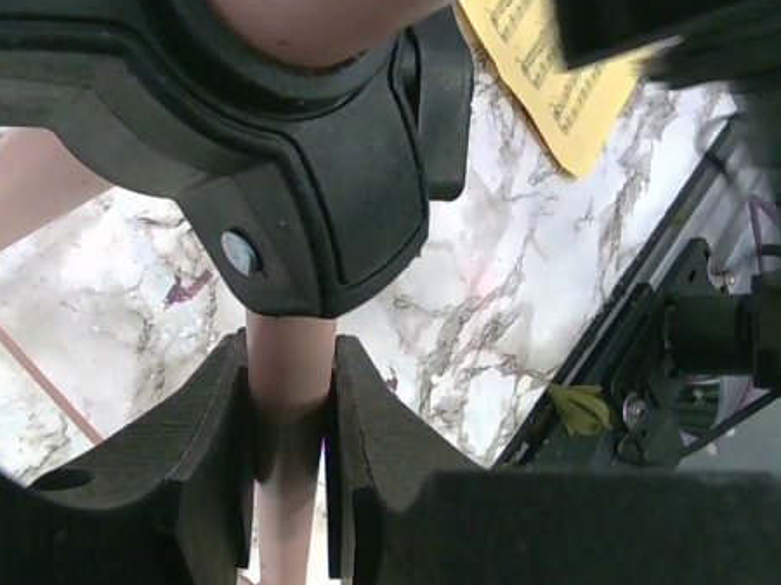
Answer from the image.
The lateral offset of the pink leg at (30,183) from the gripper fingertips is 4.8 cm to the left.
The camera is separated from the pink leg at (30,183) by 12.8 cm.
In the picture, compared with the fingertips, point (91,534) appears lower.
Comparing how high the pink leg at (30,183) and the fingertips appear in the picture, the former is higher.
